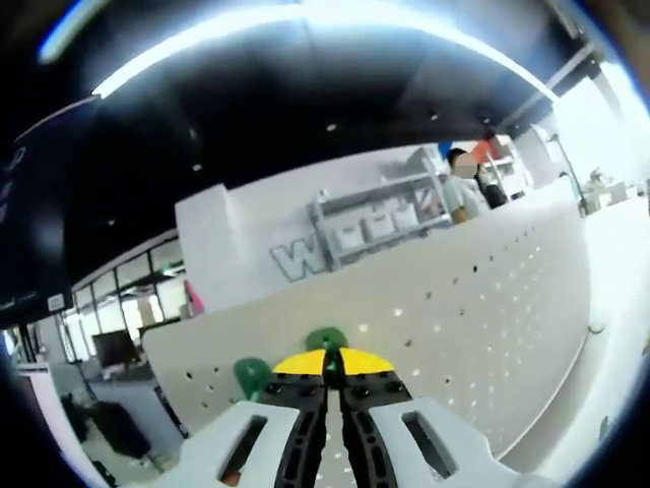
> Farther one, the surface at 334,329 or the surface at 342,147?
surface at 342,147
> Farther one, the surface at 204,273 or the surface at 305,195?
surface at 305,195
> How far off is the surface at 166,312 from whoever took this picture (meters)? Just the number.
2.68
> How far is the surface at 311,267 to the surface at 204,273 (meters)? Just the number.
1.27
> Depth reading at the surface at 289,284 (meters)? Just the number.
2.45
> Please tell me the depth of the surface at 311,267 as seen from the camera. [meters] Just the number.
2.49
